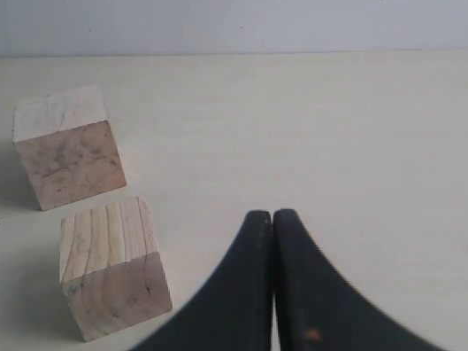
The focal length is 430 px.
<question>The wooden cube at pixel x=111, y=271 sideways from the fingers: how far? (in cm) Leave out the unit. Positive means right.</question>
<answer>-9.6</answer>
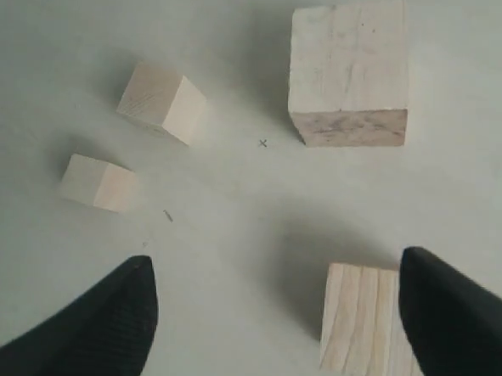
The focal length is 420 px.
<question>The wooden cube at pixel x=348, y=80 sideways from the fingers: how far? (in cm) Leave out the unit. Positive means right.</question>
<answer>5.1</answer>
